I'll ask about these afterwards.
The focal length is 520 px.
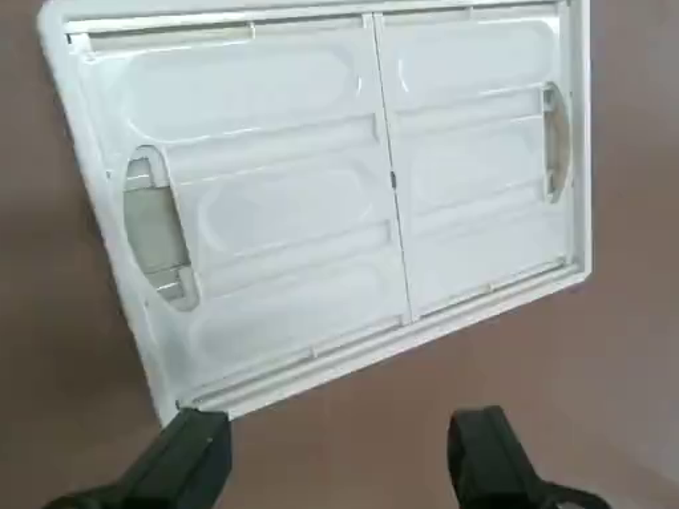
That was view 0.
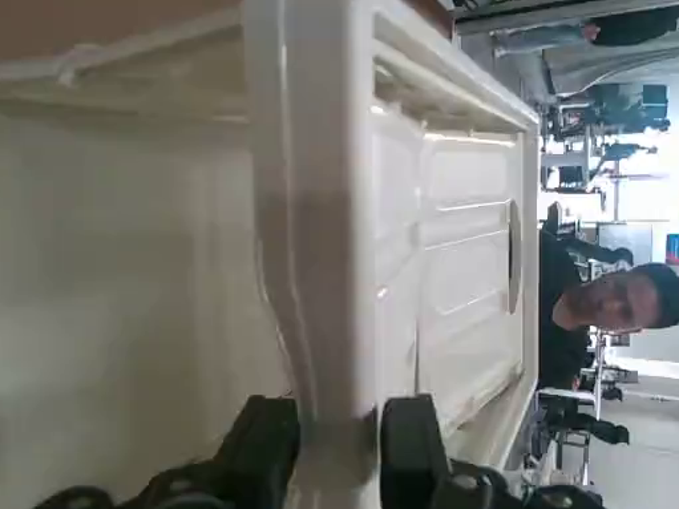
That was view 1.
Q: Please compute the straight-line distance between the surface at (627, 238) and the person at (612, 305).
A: About 592.0 centimeters.
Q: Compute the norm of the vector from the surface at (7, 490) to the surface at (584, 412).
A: The distance is about 754.1 centimeters.
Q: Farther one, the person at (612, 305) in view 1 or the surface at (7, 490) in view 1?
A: Farther: the person at (612, 305) in view 1
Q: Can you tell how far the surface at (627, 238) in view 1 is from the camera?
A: Close to 644.7 centimeters.
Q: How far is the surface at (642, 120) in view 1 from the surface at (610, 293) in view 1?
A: Looks like 612.3 centimeters.
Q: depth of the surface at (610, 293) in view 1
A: 137.7 centimeters, roughly.
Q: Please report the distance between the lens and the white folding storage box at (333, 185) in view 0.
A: About 38.6 centimeters.
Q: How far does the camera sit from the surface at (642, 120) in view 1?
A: I'd say 630.6 centimeters.
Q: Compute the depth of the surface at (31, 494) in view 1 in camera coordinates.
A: 28.5 centimeters, roughly.
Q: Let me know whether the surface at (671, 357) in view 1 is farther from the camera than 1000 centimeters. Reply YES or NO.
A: NO
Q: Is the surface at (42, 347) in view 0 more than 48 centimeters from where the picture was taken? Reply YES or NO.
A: NO
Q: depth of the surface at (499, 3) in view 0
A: Its depth is about 40.7 centimeters.
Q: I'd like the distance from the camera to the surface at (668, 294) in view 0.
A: Somewhere near 64.6 centimeters.
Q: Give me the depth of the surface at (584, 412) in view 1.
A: Depth: 666.1 centimeters.
